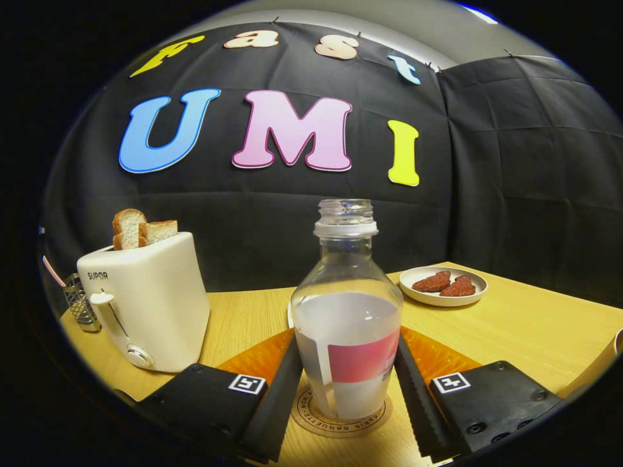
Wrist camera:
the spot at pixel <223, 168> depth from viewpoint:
20 inches
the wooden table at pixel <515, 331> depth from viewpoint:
7 inches
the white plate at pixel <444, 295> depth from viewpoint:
13 inches
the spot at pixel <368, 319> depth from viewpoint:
4 inches
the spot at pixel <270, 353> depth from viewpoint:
4 inches
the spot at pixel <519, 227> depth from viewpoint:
23 inches
